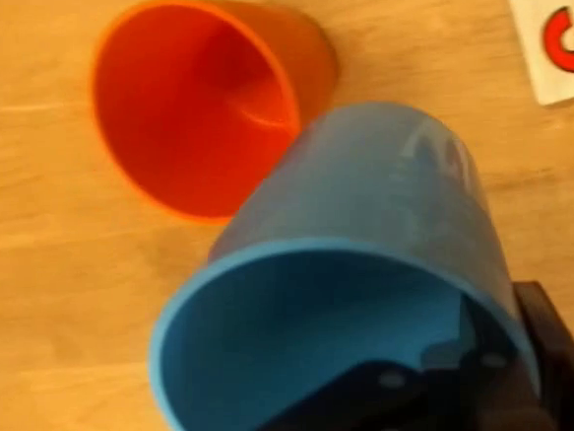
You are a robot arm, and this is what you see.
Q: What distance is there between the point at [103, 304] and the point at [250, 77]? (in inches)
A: ~7 in
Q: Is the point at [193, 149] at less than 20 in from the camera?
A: yes
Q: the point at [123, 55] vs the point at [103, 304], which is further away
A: the point at [103, 304]
